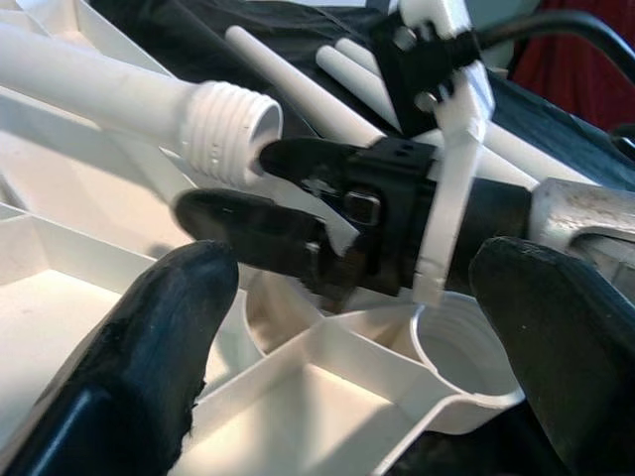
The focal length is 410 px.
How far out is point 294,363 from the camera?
7.12 inches

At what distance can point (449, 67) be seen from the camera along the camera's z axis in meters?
0.129

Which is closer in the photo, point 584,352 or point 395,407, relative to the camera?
point 584,352

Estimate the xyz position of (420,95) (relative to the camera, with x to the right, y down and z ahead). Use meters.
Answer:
(0.034, -0.049, 0.140)

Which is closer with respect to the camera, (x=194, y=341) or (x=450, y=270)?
(x=194, y=341)

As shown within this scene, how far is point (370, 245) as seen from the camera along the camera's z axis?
14.6cm

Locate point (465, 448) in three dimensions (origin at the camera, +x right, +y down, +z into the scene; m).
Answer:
(0.067, 0.098, 0.187)

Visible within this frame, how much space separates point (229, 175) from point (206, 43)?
28.2cm

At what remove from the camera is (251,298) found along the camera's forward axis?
20.0 cm

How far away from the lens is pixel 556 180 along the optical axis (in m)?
0.139

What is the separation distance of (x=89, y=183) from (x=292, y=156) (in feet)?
0.491

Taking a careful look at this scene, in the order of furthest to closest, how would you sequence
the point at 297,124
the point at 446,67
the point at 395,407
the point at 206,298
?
1. the point at 297,124
2. the point at 395,407
3. the point at 446,67
4. the point at 206,298

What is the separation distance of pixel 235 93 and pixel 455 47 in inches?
3.18

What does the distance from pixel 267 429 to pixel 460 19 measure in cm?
16.6

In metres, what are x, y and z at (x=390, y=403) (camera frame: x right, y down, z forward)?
(0.031, 0.075, 0.183)

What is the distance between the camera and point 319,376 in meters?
0.187

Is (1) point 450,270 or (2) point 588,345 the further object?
(1) point 450,270

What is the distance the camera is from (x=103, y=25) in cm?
30.7

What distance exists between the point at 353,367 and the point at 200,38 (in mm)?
345

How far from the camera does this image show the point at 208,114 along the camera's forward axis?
0.153 m

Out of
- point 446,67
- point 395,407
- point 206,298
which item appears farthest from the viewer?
point 395,407

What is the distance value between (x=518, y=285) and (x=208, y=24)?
1.468 feet

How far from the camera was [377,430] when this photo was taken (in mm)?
173
